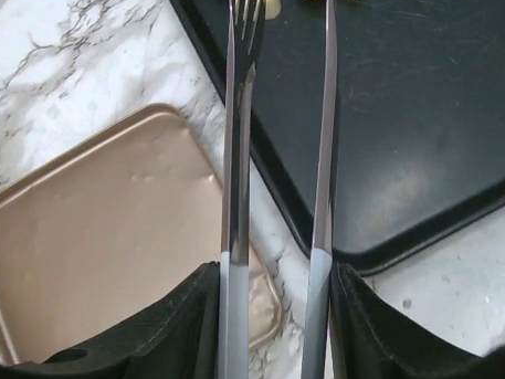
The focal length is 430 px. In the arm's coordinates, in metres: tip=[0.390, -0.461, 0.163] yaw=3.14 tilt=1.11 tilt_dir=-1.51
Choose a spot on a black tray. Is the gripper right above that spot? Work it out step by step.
Black tray: at (493, 64)
Going straight down, the gripper lands at: (313, 297)
Error right in the picture ≈ 0.124 m
Error up in the picture ≈ 0.151 m
Picture right, in the arm's axes = (cos(yaw), sin(yaw)) = (cos(3.14), sin(3.14)) = (-1.000, 0.002)
Picture up, in the arm's axes = (-sin(yaw), cos(yaw)) = (-0.002, -1.000)
Move = error right × picture right + error up × picture up = 0.124 × (-1.000, 0.002) + 0.151 × (-0.002, -1.000) = (-0.124, -0.151) m
New position = tip + move = (0.390, -0.461) + (-0.124, -0.151) = (0.266, -0.612) m
Length of the move = √((-0.124)² + (-0.151)²) = 0.195 m
Lined up (within 0.02 m)? 0.195 ≥ 0.02, so no
